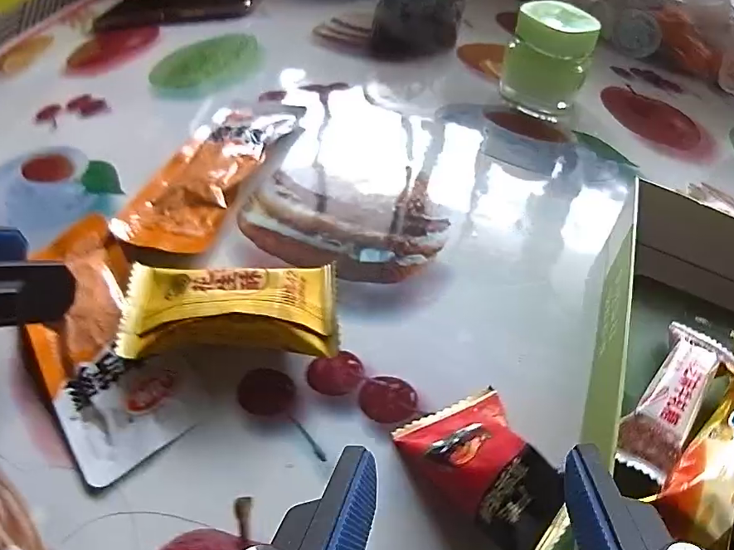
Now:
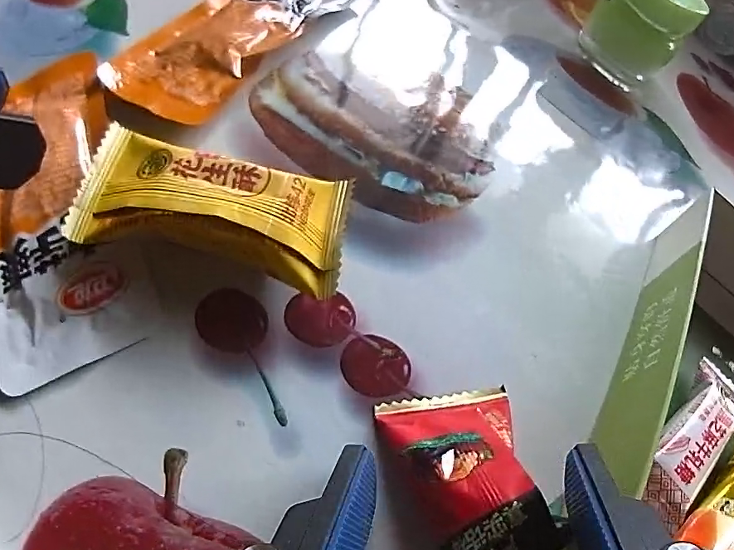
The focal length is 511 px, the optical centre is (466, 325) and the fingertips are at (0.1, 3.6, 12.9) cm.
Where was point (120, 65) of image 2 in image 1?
[126, 219]
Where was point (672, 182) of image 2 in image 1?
[614, 186]
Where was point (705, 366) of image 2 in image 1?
[675, 328]
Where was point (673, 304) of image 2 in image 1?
[620, 283]
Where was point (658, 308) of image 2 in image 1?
[613, 290]
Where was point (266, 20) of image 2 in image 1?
[233, 155]
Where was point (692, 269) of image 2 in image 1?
[630, 250]
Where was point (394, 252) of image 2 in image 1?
[382, 310]
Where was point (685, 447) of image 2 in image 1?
[666, 395]
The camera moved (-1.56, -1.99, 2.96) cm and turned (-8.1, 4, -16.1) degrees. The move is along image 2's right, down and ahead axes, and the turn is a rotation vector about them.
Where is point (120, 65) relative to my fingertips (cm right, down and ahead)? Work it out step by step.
Match in image 1: (126, 219)
Lens distortion: too large to triangulate
Estimated depth ≈ 13.5 cm
Right of the camera ≈ -12.4 cm
Down from the camera ≈ -9.3 cm
Offset = (right, down, depth) - fingertips = (-12.4, -9.3, 13.5) - (0.1, 3.6, 12.9) = (-12.5, -12.9, 0.6) cm
Would the fingertips close on that exact spot? no
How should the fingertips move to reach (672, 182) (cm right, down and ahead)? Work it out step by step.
Match in image 1: (614, 186)
Lens distortion: too large to triangulate
Estimated depth ≈ 23.3 cm
Right of the camera ≈ 10.3 cm
Down from the camera ≈ -7.1 cm
Offset = (right, down, depth) - fingertips = (10.3, -7.1, 23.3) - (0.1, 3.6, 12.9) = (10.2, -10.7, 10.4) cm
Would the fingertips close on that exact spot? no
